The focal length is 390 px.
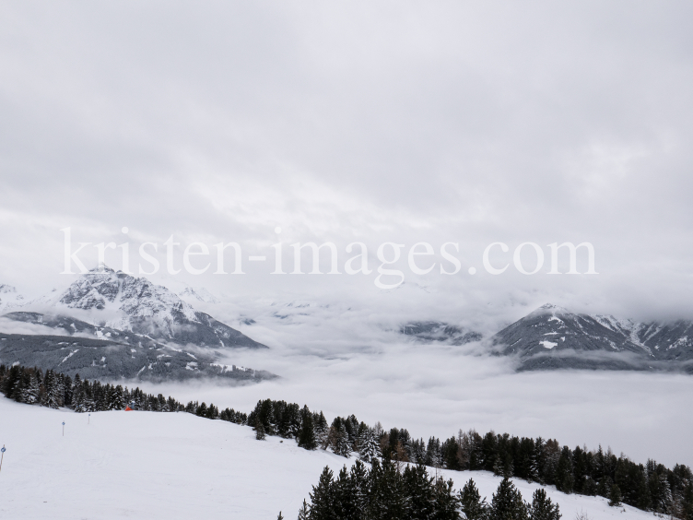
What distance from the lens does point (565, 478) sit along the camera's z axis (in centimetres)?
7901

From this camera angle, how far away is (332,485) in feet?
90.8

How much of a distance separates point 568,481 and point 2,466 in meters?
90.0

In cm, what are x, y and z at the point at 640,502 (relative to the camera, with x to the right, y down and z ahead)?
(5812, 4835, 8054)

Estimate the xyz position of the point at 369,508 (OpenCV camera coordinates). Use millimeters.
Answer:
(1394, 16407, 25812)

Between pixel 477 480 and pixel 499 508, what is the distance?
1721 inches

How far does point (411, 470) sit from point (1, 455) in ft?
119

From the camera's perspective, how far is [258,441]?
245 ft

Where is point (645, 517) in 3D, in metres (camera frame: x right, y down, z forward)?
(49.66, 43.14, 67.79)

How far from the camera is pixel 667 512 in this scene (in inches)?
3194

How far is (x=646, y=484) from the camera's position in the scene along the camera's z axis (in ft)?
271

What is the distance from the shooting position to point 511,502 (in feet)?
113

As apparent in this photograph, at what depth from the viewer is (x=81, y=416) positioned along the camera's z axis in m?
76.6

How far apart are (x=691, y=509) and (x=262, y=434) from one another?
8124 centimetres

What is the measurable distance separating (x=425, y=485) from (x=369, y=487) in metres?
4.41

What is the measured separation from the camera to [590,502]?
7306cm

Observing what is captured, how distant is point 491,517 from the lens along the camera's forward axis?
33.7 meters

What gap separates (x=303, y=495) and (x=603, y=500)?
71.8 meters
